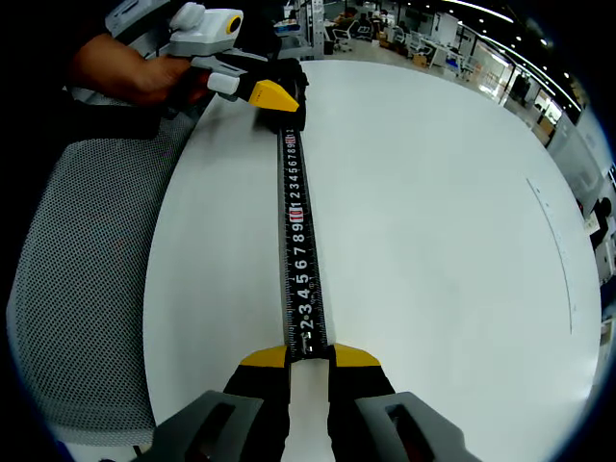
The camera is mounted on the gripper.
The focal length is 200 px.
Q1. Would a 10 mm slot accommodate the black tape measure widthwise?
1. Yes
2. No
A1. 2

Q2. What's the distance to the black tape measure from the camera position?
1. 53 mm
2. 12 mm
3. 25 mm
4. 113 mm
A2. 4

